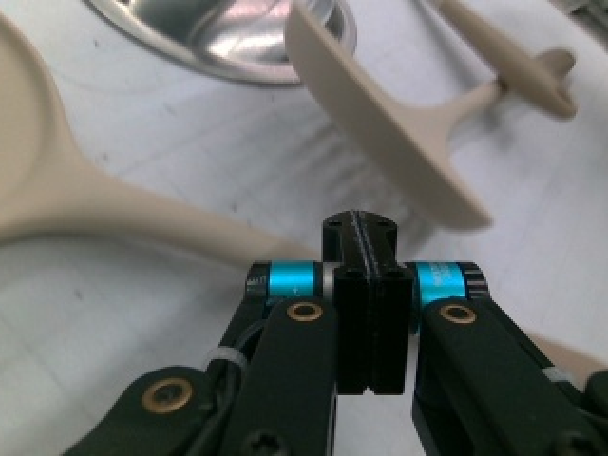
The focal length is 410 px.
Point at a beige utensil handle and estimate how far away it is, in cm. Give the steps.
Position in the image: (529, 80)
Endpoints: (494, 67), (513, 44)
Apparent span = √((513 − 494)² + (67 − 44)²) = 30 px
Real span ≈ 1.6 cm
Distance from the camera = focal length × real span / apparent span = 410 × 1.6 / 30 = 21.9 cm
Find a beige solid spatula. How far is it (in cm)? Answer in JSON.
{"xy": [8, 185], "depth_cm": 11.8}
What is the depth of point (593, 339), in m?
0.184
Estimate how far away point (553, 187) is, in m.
0.238
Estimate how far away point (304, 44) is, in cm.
11.4
